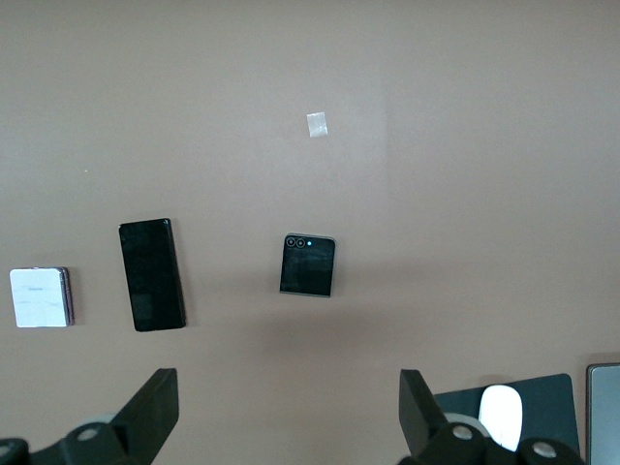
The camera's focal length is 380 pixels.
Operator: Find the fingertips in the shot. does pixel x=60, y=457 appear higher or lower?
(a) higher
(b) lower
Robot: b
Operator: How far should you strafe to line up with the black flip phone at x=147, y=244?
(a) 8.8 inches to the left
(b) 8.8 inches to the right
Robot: a
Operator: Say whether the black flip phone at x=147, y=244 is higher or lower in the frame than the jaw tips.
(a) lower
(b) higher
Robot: b
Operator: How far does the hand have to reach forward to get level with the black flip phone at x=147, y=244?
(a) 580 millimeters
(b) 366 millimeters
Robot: b
